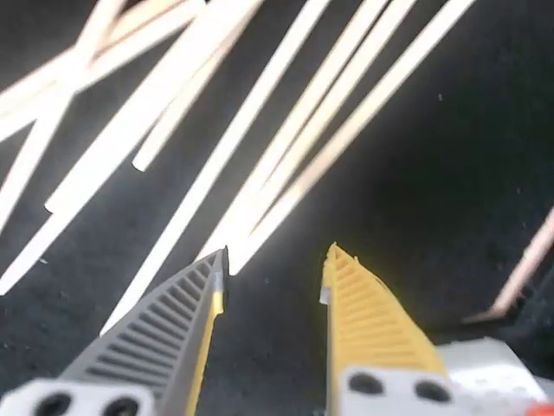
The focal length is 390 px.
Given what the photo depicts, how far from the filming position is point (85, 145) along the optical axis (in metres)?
0.16

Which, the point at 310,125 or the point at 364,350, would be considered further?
the point at 310,125

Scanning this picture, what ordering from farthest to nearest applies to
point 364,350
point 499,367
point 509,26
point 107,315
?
point 107,315 > point 499,367 > point 509,26 > point 364,350

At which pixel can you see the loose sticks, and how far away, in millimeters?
(259, 203), 159 millimeters

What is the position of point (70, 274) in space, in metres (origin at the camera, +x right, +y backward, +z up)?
(-0.088, -0.177, -0.032)

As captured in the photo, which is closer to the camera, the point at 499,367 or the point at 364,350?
the point at 364,350

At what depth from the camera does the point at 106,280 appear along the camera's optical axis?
0.579ft

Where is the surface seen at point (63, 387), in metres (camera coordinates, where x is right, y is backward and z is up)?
(-0.036, -0.070, -0.033)

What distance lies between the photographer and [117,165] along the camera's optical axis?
0.16m

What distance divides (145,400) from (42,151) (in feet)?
0.41

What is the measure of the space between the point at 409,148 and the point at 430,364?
0.09 meters

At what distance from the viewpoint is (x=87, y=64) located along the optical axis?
145 mm

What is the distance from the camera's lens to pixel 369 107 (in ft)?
0.47

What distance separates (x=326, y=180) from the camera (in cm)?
15.4

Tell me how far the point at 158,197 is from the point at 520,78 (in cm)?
14.0

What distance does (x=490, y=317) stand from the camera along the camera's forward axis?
16.8cm

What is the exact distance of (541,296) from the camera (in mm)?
163

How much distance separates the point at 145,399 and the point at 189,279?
0.151 ft
